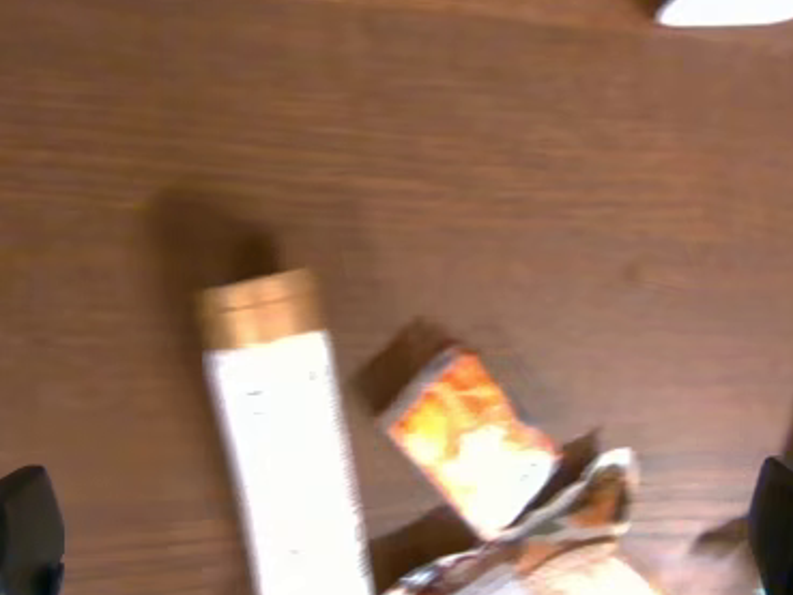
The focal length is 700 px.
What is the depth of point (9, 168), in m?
0.297
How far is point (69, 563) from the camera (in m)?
0.305
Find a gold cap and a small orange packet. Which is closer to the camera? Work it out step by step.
Gold cap: pixel (258, 310), depth ~ 27.5 cm
Small orange packet: pixel (482, 454), depth ~ 31.6 cm
Comparison: 27.5 < 31.6
Closer: gold cap
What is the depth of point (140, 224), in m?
0.310
